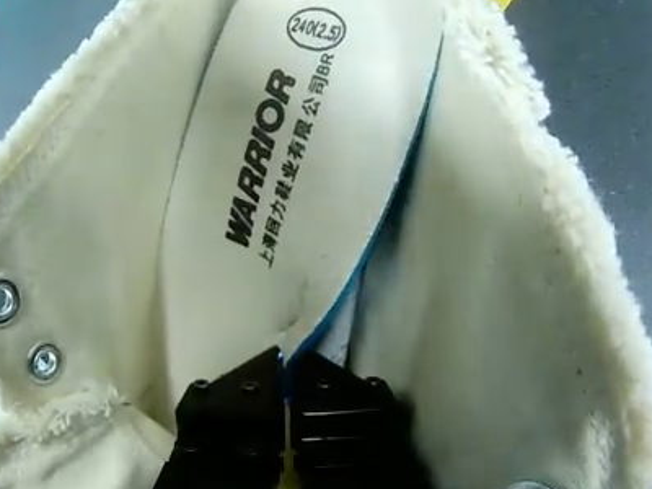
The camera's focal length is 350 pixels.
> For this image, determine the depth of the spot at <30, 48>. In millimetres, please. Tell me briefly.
Along the camera's viewing axis, the spot at <30, 48> is 149 mm out.
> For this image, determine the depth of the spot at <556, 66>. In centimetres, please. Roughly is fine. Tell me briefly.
The distance from the camera to the spot at <556, 66> is 8 cm.
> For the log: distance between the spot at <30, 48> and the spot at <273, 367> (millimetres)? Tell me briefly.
The Euclidean distance from the spot at <30, 48> to the spot at <273, 367> measures 270 mm.
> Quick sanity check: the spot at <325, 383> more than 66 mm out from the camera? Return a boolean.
true
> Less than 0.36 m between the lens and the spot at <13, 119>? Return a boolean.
true
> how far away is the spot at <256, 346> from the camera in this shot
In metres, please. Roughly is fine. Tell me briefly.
The range from the camera to the spot at <256, 346> is 0.10 m.
